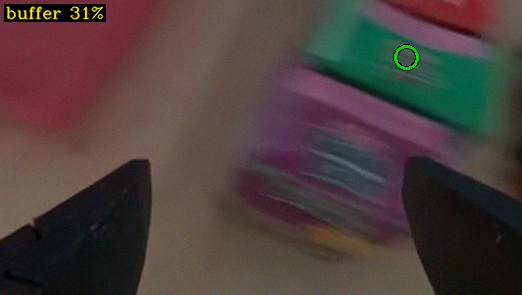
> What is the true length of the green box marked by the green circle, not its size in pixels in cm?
7.5 cm
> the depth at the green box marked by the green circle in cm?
20.0 cm
